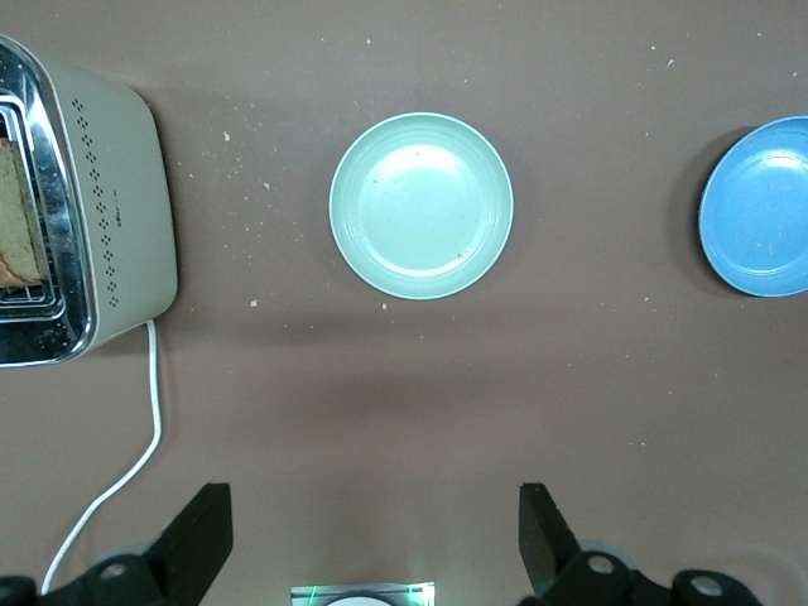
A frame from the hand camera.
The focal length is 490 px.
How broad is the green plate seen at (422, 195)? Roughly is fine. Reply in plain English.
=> Close to 20 centimeters.
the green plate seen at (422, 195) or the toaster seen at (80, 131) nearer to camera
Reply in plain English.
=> That's the toaster.
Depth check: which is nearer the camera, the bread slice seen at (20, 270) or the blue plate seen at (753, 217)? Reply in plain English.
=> The bread slice is closer.
